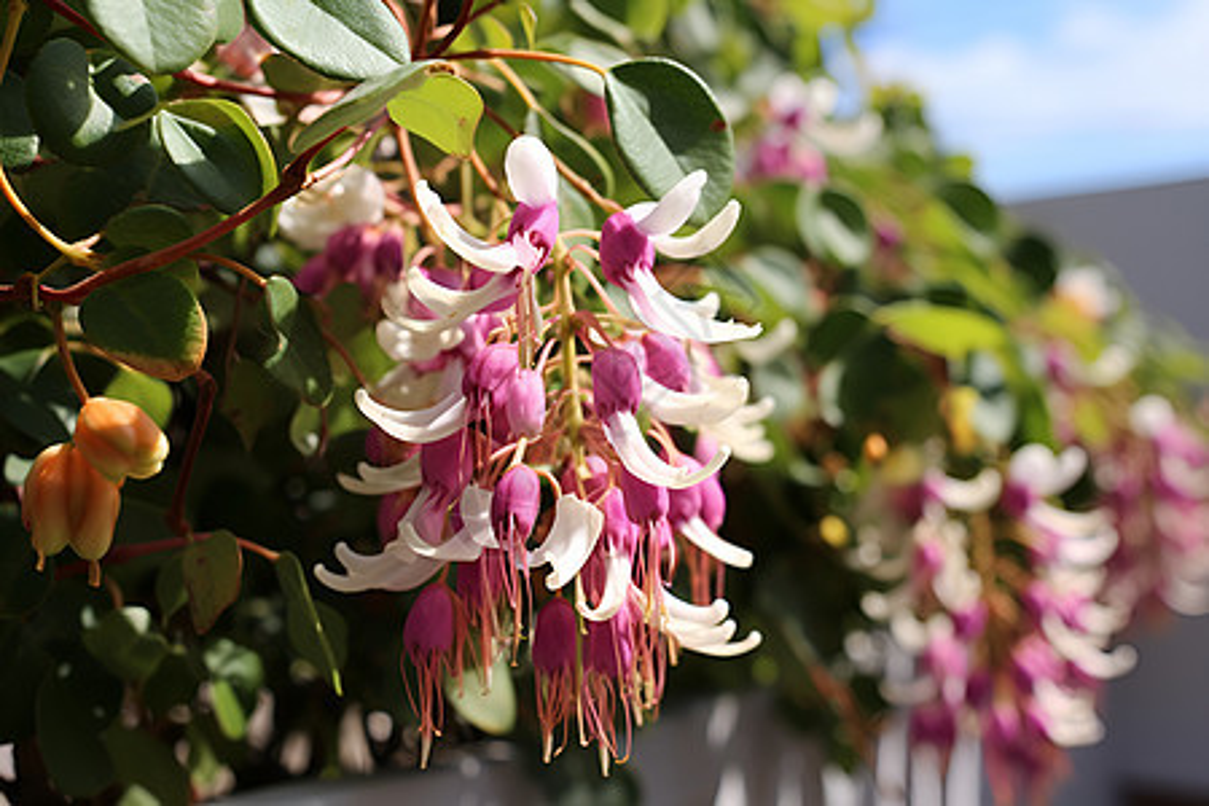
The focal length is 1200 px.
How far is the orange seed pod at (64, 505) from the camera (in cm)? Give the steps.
Edges: (49, 447), (97, 585)
Physical size ~ 3.4 cm
Size in pixels = sqrt((97 - 49)**2 + (585 - 447)**2) = 146 px
Depth = focal length * physical size / size in pixels = 1200 * 3.4 / 146 = 27.9 cm
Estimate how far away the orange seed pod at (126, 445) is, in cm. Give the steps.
Edges: (73, 440), (168, 440)
Physical size ~ 2.2 cm
Size in pixels = 168 - 73 = 95 px
Depth = focal length * physical size / size in pixels = 1200 * 2.2 / 95 = 27.8 cm
